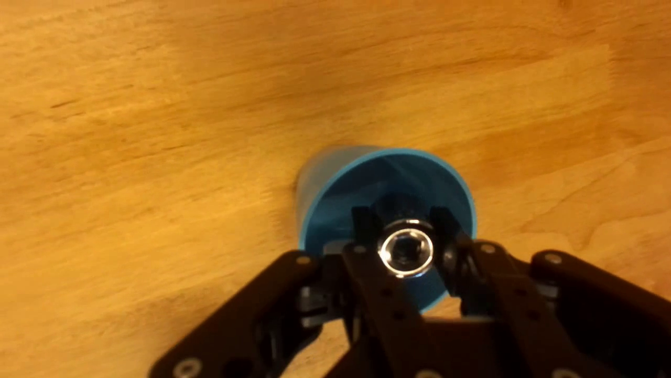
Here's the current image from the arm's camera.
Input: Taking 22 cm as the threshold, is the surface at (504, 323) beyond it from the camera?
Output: no
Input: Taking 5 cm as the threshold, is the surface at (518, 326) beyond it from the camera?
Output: yes
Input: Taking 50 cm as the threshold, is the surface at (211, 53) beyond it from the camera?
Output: no
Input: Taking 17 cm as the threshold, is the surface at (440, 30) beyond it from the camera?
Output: yes
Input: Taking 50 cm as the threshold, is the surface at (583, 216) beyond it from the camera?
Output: no
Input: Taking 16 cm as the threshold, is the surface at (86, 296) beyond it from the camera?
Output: yes
